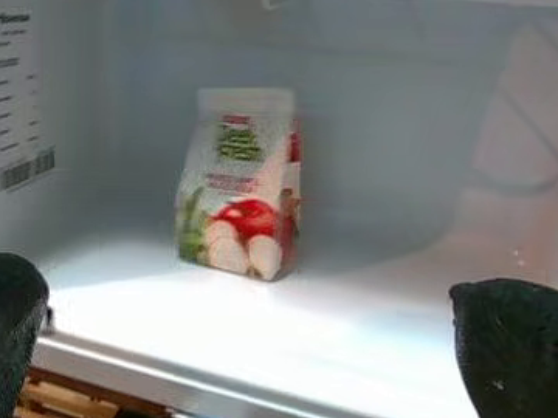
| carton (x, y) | column 242, row 183 |
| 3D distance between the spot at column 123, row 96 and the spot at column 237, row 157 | 0.129 metres. |
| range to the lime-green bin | Lime-green bin not found. |
